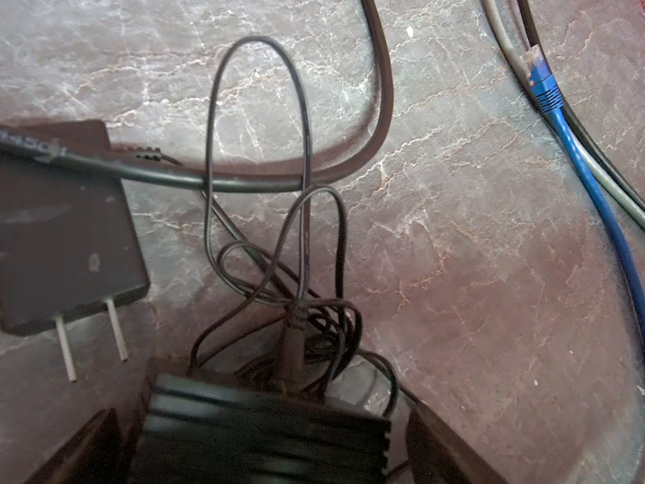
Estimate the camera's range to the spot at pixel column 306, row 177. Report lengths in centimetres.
~14.6 centimetres
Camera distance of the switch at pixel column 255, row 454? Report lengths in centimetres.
~7.6 centimetres
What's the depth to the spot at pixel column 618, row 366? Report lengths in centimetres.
~23.6 centimetres
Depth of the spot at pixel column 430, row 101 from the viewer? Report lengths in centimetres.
~21.8 centimetres
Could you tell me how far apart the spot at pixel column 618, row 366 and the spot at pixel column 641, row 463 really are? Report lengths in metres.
~0.046 metres
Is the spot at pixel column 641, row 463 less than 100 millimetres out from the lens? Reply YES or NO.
NO
